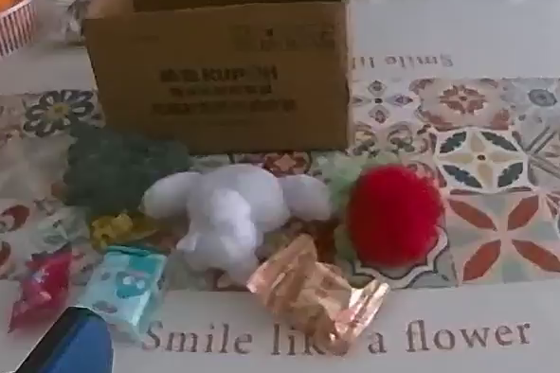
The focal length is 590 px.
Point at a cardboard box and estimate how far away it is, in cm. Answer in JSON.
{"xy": [227, 50], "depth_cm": 47.3}
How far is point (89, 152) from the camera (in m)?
0.492
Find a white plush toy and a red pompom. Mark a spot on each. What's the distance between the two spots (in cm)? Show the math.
White plush toy: at (233, 204), depth ≈ 40.1 cm
Red pompom: at (396, 208), depth ≈ 41.3 cm
Gap in the image plane ≈ 11.4 cm
Depth gap = 41.3 - 40.1 = 1.2 cm
Total distance = √(gap in the image plane² + depth gap²) = √(11.4² + 1.2²) = 11.5 cm
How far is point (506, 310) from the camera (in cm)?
39.8
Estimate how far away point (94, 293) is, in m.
0.379
